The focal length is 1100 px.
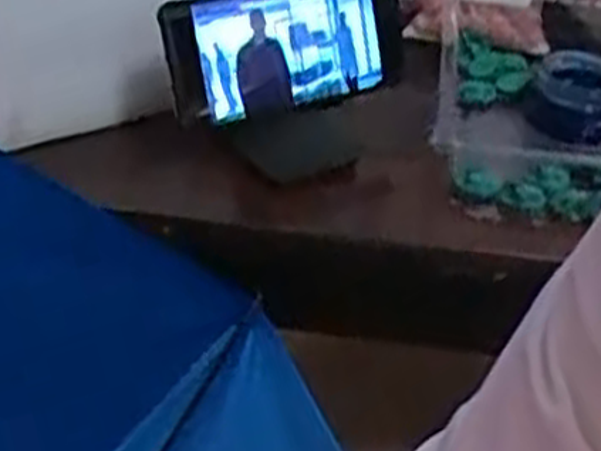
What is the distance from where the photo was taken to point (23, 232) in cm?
42.5

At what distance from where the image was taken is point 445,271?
25.55 inches

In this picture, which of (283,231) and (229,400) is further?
(283,231)

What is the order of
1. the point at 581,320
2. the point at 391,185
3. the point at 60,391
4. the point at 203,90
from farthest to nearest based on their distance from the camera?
1. the point at 391,185
2. the point at 203,90
3. the point at 60,391
4. the point at 581,320

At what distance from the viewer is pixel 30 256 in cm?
42.8

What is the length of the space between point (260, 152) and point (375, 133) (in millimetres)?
81

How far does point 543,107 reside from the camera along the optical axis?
732mm

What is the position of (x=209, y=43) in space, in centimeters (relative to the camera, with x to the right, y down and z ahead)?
(-5.1, -10.1, 61.4)

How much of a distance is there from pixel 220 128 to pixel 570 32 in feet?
0.963

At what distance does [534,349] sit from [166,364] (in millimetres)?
176

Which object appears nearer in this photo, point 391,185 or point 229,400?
point 229,400

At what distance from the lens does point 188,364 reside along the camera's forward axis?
44.4 centimetres

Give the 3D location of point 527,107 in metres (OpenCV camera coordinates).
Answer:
(0.151, -0.078, 0.734)

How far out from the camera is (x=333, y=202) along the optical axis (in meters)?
0.671

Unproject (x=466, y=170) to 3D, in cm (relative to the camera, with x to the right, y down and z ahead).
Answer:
(9.9, -3.3, 66.0)

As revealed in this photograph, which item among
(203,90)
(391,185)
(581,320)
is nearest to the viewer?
(581,320)

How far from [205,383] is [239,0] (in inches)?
10.24

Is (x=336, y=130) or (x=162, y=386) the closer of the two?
(x=162, y=386)

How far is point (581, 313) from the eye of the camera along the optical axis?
302mm

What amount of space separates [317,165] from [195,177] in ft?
0.256

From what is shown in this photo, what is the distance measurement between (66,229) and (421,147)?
31.9 cm

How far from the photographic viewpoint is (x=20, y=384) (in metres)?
0.421

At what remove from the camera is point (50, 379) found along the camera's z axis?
0.424 metres
